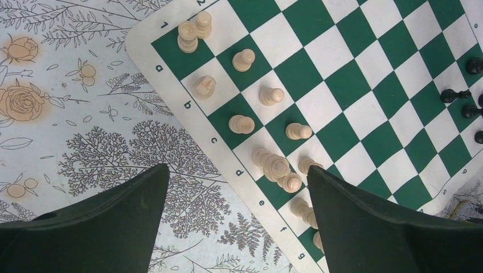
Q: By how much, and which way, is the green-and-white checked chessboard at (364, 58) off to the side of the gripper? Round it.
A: right 12 centimetres
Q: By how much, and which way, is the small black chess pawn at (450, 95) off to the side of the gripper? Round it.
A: right 23 centimetres
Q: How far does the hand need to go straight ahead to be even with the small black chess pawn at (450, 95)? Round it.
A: 13 centimetres
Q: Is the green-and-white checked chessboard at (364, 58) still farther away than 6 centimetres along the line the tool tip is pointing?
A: yes
